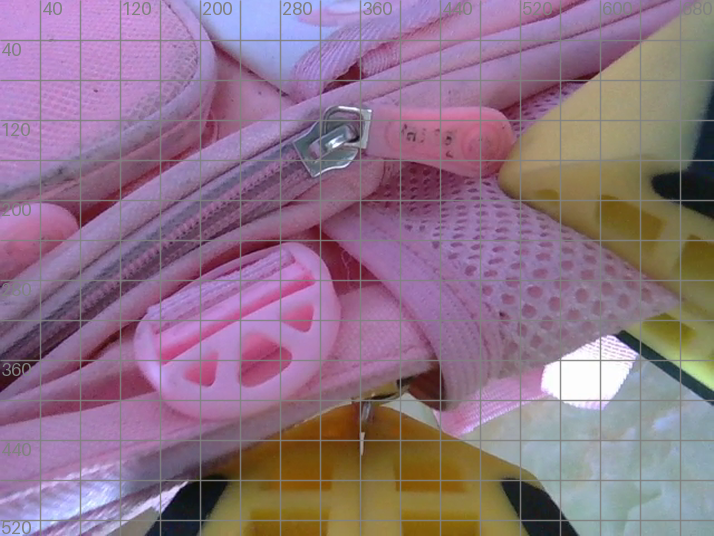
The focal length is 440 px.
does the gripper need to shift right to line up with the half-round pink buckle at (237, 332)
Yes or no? No
